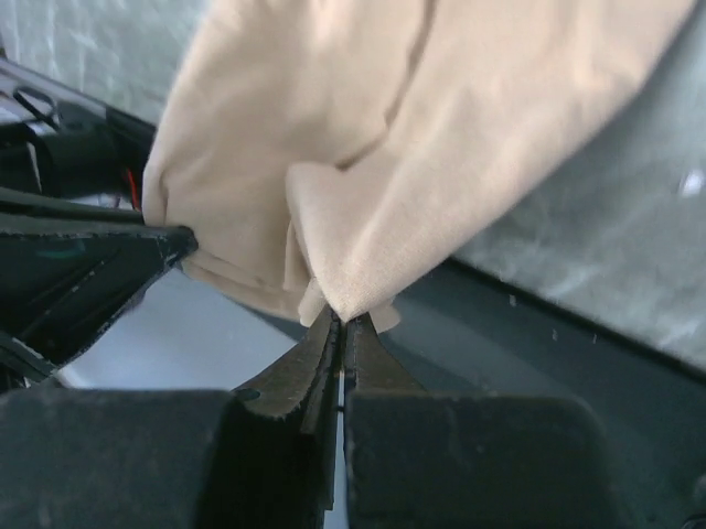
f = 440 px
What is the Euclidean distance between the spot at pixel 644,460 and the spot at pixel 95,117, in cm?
About 50.4 centimetres.
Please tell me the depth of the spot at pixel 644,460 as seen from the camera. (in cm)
21.4 centimetres, roughly.
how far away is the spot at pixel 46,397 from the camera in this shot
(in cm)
Roughly 3.4 centimetres.
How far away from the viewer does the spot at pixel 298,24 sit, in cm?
Somewhere near 22.6 centimetres.
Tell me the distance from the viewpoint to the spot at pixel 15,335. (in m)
The camera is 0.166 metres from the spot at pixel 15,335.
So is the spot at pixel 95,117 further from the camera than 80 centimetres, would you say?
no
